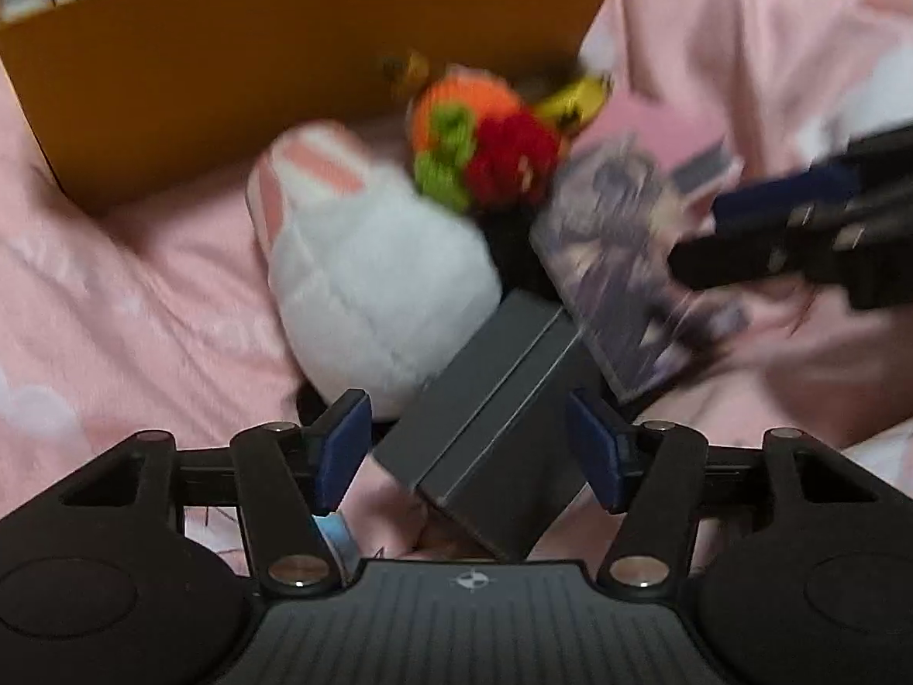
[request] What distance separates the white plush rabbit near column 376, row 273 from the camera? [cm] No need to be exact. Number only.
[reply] 18
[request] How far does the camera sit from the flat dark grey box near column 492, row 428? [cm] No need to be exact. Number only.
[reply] 17
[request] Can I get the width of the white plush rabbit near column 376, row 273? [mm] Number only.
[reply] 68
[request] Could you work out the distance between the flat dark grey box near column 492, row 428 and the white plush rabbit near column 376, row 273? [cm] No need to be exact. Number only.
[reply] 6
